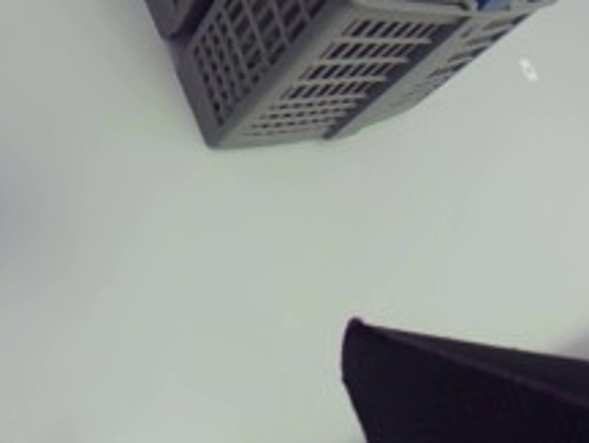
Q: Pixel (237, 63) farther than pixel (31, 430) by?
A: ~46 millimetres
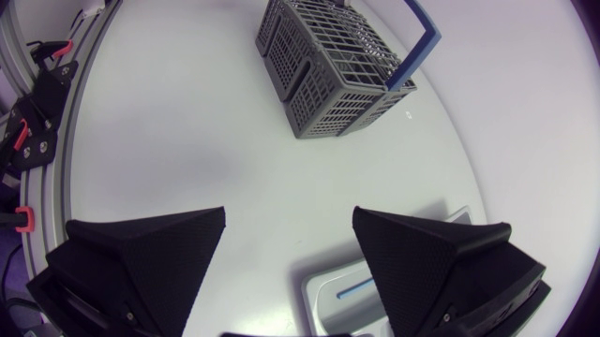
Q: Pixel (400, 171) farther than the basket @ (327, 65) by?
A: ~150 millimetres
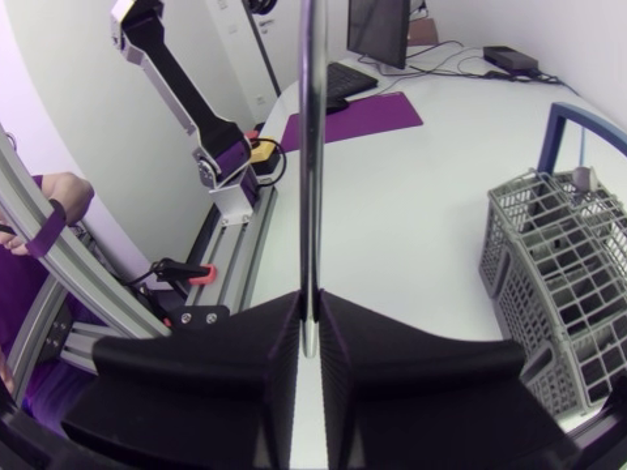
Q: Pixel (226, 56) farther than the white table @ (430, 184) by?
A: ~1896 millimetres
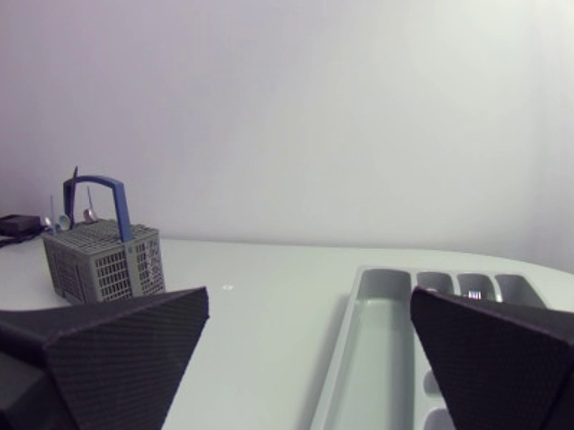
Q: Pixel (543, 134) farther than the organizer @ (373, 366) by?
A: ~301 millimetres
